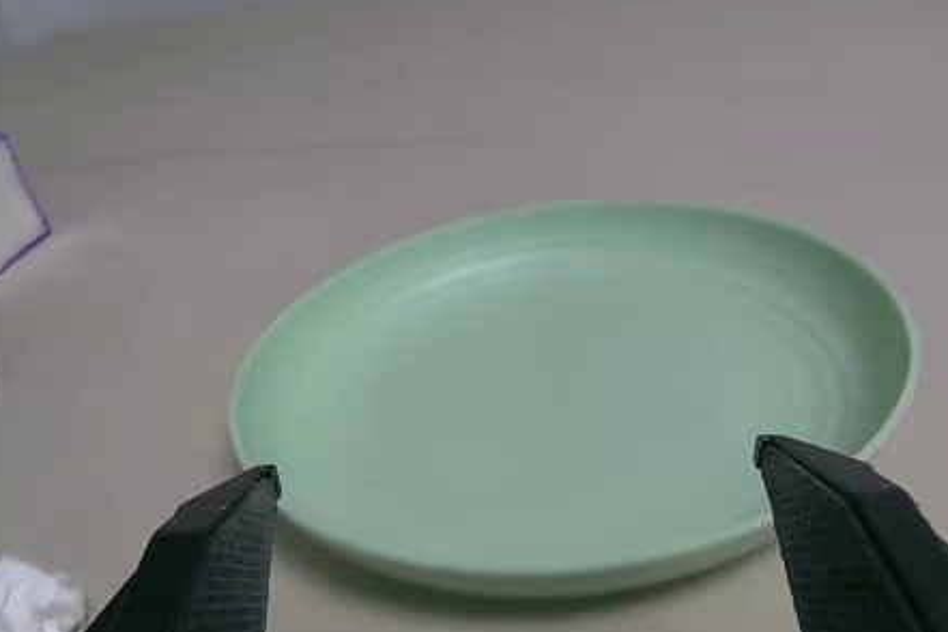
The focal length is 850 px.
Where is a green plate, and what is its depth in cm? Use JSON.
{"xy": [583, 385], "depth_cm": 26.6}
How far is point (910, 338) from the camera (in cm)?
23.6
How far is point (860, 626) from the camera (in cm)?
9.2
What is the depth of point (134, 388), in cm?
31.9
